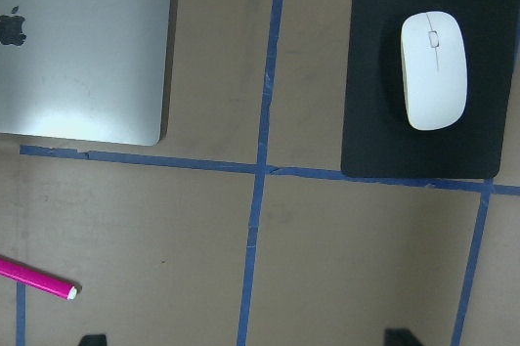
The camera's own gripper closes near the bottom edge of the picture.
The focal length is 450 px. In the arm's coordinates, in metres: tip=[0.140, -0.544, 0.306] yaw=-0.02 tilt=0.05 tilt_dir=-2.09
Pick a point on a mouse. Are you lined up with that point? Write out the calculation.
Mouse: at (432, 40)
Spot straight below the gripper: (229, 193)
Error right in the picture: about 0.188 m
Error up in the picture: about 0.145 m
Picture right, in the arm's axes = (cos(yaw), sin(yaw)) = (cos(-0.02), sin(-0.02)) = (1.000, -0.020)
Picture up, in the arm's axes = (-sin(yaw), cos(yaw)) = (0.020, 1.000)
Move = error right * picture right + error up * picture up = 0.188 * (1.000, -0.020) + 0.145 * (0.020, 1.000) = (0.191, 0.141) m
New position = tip + move = (0.140, -0.544) + (0.191, 0.141) = (0.331, -0.403) m
Length of the move = sqrt(0.191^2 + 0.141^2) = 0.237 m
Lined up (within 0.02 m)? 0.237 >= 0.02, so no
